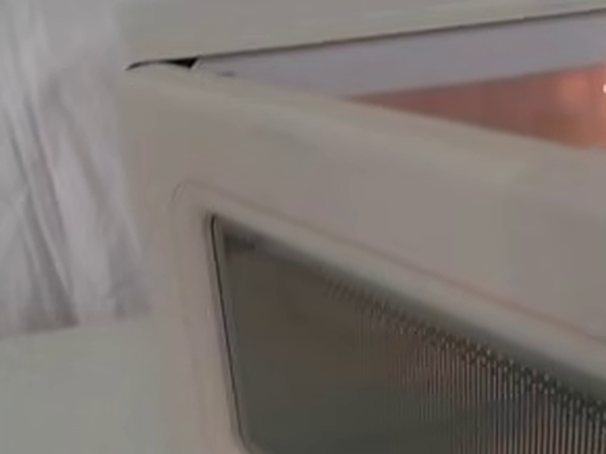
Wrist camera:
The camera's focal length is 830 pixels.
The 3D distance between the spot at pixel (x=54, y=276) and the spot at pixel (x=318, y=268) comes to 50.6 centimetres.
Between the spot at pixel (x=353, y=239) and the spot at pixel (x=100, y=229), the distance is 51.1 centimetres.
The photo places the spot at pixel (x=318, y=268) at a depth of 29.3 centimetres.
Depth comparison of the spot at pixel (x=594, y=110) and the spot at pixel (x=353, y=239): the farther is the spot at pixel (x=594, y=110).
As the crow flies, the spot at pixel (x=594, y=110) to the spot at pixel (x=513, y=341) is 25.3 centimetres.
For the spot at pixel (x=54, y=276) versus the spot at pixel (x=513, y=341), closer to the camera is the spot at pixel (x=513, y=341).
